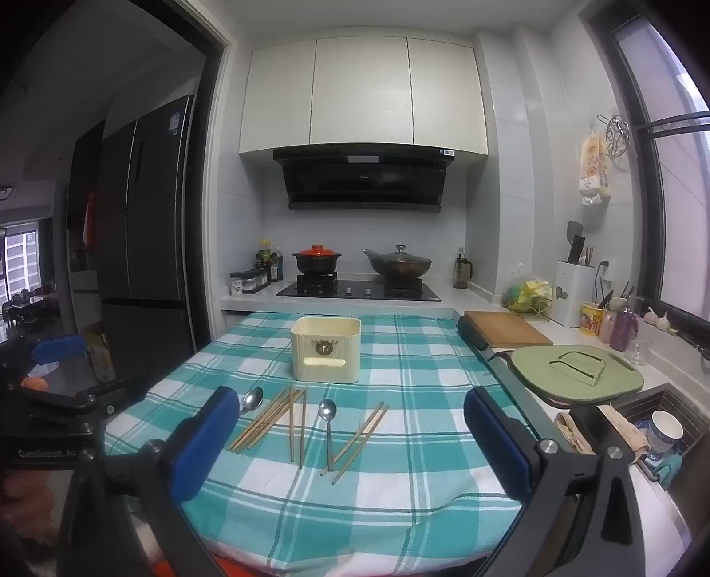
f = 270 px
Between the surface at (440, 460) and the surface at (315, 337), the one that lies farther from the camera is the surface at (315, 337).
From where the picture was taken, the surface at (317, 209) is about 1570 millimeters away.
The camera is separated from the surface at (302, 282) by 1338 millimeters.
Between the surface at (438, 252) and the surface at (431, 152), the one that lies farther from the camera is the surface at (438, 252).
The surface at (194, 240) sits 1018 millimeters from the camera.
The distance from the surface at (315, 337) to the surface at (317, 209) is 1180 millimeters.
